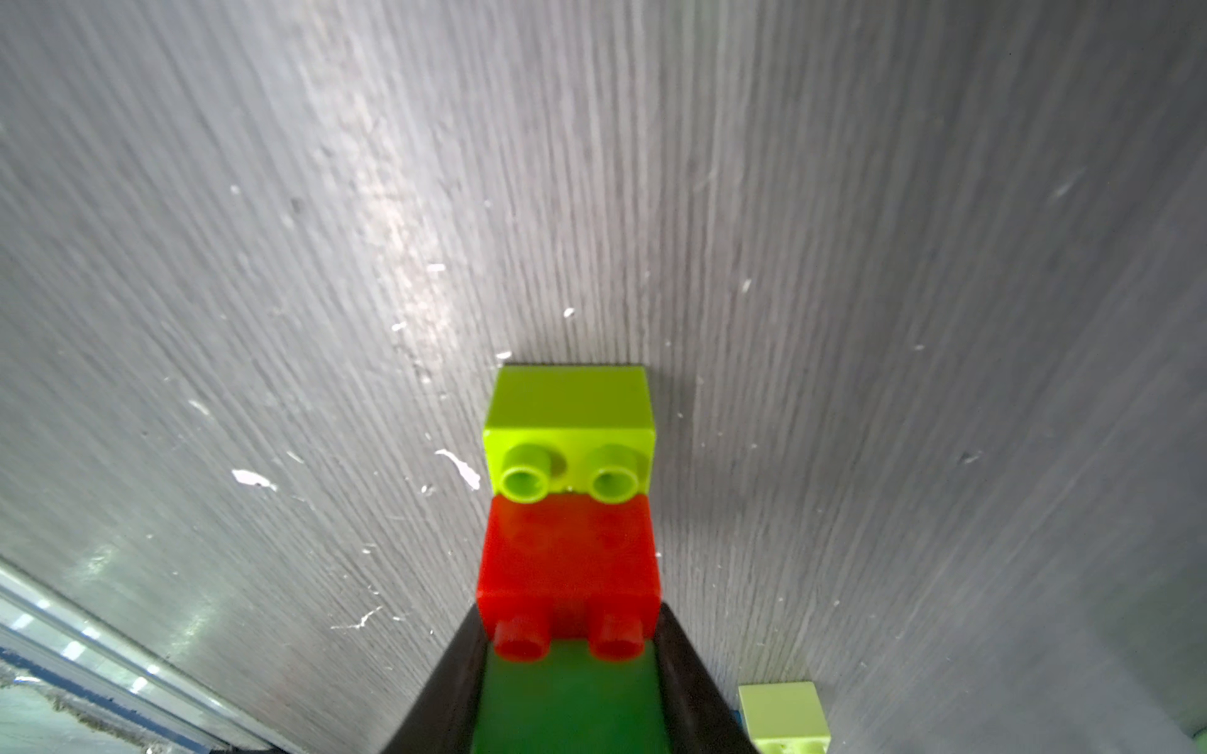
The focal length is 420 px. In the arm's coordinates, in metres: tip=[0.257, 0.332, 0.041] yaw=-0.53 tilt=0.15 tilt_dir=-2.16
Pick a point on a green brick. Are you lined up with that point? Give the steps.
Green brick: at (567, 706)
Where the gripper would land: (585, 507)
Offset right in the image ≈ -0.002 m
Offset up in the image ≈ 0.015 m, ignoring height (the point only appears below the landing spot because of the viewpoint)
Image right, in the arm's axes = (cos(yaw), sin(yaw)) = (cos(-0.53), sin(-0.53)) = (0.863, -0.506)
Image up, in the arm's axes = (-sin(yaw), cos(yaw)) = (0.506, 0.863)
Move = offset right * image right + offset up * image up = -0.002 * (0.863, -0.506) + 0.015 * (0.506, 0.863) = (0.006, 0.014) m
Goal = tip + move = (0.257, 0.332) + (0.006, 0.014) = (0.263, 0.346) m
Distance to move = sqrt(0.006^2 + 0.014^2) = 0.015 m
Lined up (within 0.02 m)? 0.015 < 0.02, so yes
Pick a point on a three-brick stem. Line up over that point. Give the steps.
Three-brick stem: at (567, 555)
Where the gripper would land: (585, 507)
Offset right in the image ≈ -0.003 m
Offset up in the image ≈ 0.028 m, ignoring height (the point only appears below the landing spot because of the viewpoint)
Image right, in the arm's axes = (cos(yaw), sin(yaw)) = (cos(-0.53), sin(-0.53)) = (0.863, -0.506)
Image up, in the arm's axes = (-sin(yaw), cos(yaw)) = (0.506, 0.863)
Move = offset right * image right + offset up * image up = -0.003 * (0.863, -0.506) + 0.028 * (0.506, 0.863) = (0.012, 0.026) m
Goal = tip + move = (0.257, 0.332) + (0.012, 0.026) = (0.269, 0.358) m
Distance to move = sqrt(0.012^2 + 0.026^2) = 0.029 m
Lined up before the move (within 0.02 m)? 0.029 >= 0.02, so no
